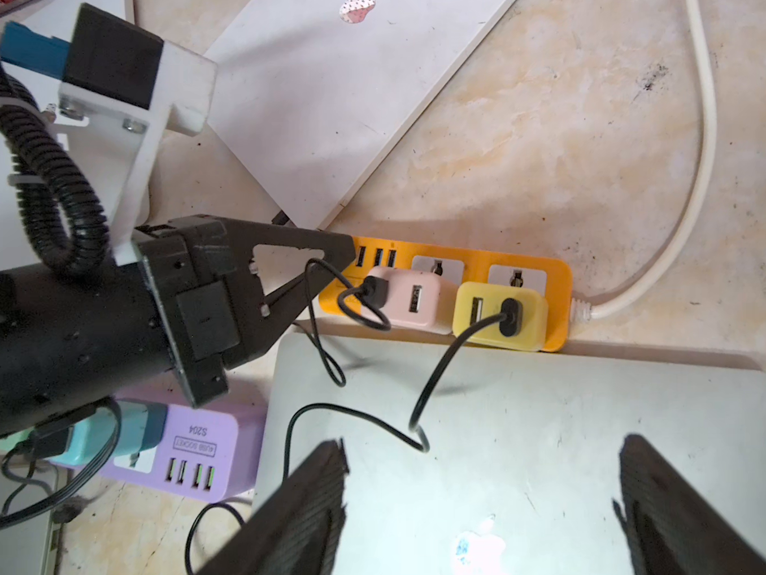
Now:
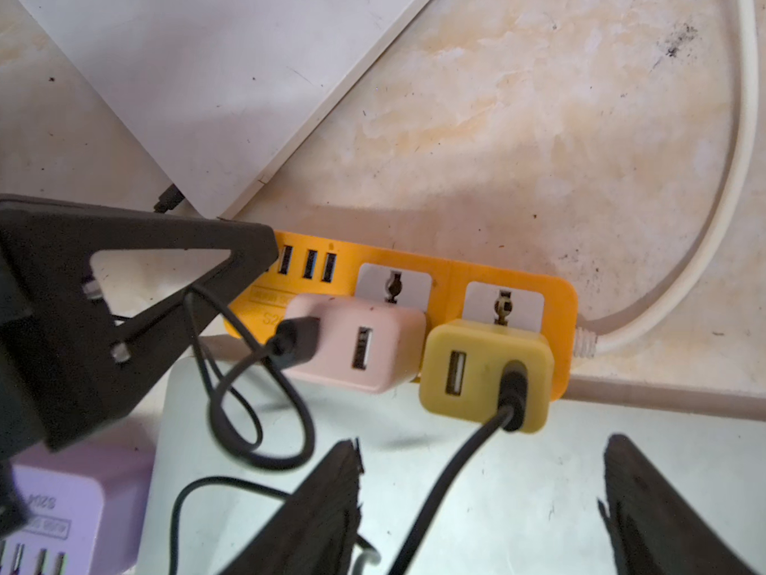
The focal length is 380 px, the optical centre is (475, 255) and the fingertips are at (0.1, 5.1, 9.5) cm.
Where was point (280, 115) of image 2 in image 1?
[355, 156]
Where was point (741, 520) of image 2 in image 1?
[715, 448]
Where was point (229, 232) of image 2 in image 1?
[325, 237]
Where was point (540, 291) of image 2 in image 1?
[544, 269]
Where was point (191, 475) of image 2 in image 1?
[300, 405]
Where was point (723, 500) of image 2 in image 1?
[698, 431]
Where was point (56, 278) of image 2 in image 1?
[238, 258]
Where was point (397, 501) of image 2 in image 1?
[442, 433]
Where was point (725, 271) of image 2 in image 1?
[698, 253]
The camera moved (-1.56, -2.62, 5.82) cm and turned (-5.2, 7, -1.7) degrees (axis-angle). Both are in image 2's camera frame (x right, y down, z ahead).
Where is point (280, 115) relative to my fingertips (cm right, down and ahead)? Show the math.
In image 1: (355, 156)
Lens distortion: small
Without the rotation = (355, 156) rotated by (5.2, -7, 1.7) degrees = (301, 108)
Parallax in x = 301 - 280 = 21 px
Pixels from centre = 301 - 475 = -174 px
Depth = (focal length · move right - pixels from centre · move ahead) / parallax = (380 · (-1.56) - (-174) · 5.82) / 21 = (-592.8 - (-1012.68)) / 21 = 419.88 / 21 = 20.0 cm
Right of the camera ≈ -10.4 cm
Down from the camera ≈ -6.8 cm
Offset = (right, down, depth) - fingertips = (-10.4, -6.8, 20.0) - (0.1, 5.1, 9.5) = (-10.5, -11.9, 10.5) cm
Between the fingers? no
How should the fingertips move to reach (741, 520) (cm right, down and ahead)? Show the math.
In image 1: (715, 448)
Lens distortion: small
Without the rotation = (715, 448) rotated by (5.2, -7, 1.7) degrees = (642, 402)
Parallax in y = 402 - 520 = -118 px
Pixels from centre = 402 - 255 = 147 px
Depth = (focal length · move down - pixels from centre · move ahead) / parallax = (380 · (-2.62) - 147 · 5.82) / (-118) = (-995.6 - 855.54) / (-118) = -1851.14 / (-118) = 15.7 cm
Right of the camera ≈ 11.0 cm
Down from the camera ≈ 10.2 cm
Offset = (right, down, depth) - fingertips = (11.0, 10.2, 15.7) - (0.1, 5.1, 9.5) = (10.9, 5.1, 6.2) cm
Between the fingers? no
